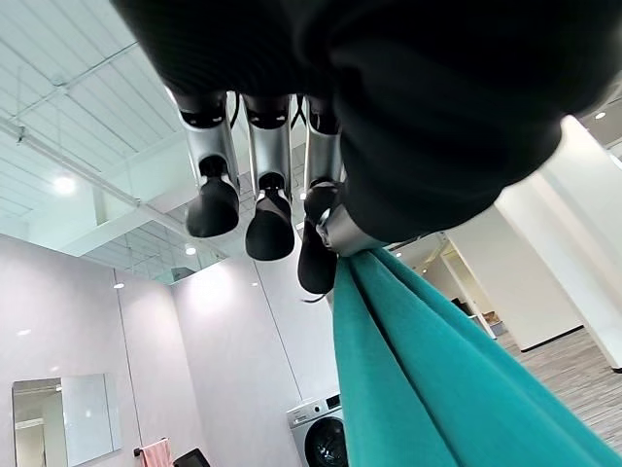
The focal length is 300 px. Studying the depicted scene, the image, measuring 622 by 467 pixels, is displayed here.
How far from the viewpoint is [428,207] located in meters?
0.074

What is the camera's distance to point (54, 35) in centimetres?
203.1

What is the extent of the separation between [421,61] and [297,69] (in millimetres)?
28

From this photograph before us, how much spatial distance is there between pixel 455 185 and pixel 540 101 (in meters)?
0.021

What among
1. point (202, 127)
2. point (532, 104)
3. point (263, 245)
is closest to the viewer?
point (532, 104)

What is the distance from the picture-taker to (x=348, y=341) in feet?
0.281

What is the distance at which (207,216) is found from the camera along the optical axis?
4.88 inches

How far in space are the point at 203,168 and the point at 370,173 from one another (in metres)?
0.085

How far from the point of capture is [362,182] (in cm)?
7.7

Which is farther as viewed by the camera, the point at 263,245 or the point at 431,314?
the point at 263,245

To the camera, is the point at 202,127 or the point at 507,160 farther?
the point at 202,127

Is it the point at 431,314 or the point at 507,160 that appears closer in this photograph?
the point at 507,160

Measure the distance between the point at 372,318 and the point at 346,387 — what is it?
0.020 meters

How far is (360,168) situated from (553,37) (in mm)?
41

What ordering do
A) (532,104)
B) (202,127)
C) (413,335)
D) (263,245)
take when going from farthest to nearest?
(263,245) → (202,127) → (413,335) → (532,104)

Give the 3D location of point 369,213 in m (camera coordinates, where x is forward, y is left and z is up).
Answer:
(0.083, -0.014, 0.010)

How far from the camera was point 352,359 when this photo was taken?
0.082 m

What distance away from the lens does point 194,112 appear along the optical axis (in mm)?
111

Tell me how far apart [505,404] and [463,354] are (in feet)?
0.042

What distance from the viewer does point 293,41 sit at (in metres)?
0.065

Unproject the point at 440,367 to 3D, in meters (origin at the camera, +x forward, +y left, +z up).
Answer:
(0.074, -0.030, -0.028)

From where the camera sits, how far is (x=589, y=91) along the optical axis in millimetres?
59

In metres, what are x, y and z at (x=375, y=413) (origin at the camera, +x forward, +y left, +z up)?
(0.072, -0.014, -0.038)
